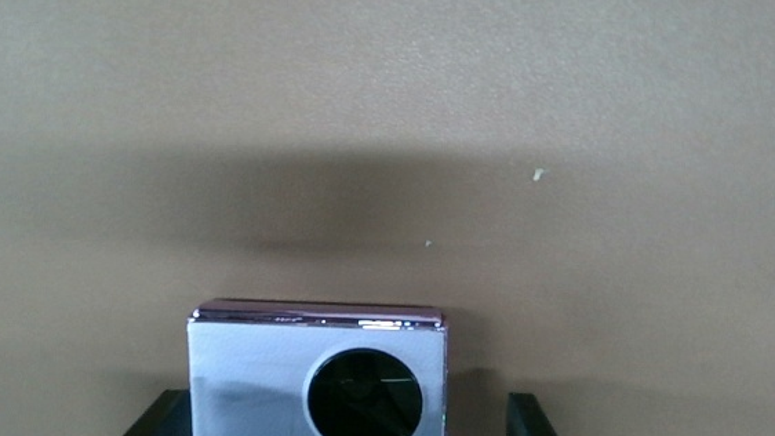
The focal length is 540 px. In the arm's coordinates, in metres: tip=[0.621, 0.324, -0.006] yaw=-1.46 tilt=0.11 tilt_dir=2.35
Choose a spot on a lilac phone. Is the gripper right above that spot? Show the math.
Lilac phone: pixel (319, 410)
Spot straight below the gripper: (351, 404)
Offset right in the picture ~ -0.008 m
Offset up in the picture ~ 0.005 m
Picture right, in the arm's axes = (cos(yaw), sin(yaw)) = (cos(-1.46), sin(-1.46)) = (0.111, -0.994)
Picture up, in the arm's axes = (-sin(yaw), cos(yaw)) = (0.994, 0.111)
Move = offset right * picture right + offset up * picture up = -0.008 * (0.111, -0.994) + 0.005 * (0.994, 0.111) = (0.004, 0.009) m
New position = tip + move = (0.621, 0.324) + (0.004, 0.009) = (0.625, 0.333) m
Length of the move = sqrt(0.004**2 + 0.009**2) = 0.010 m
Lined up (within 0.02 m)? 0.010 < 0.02, so yes
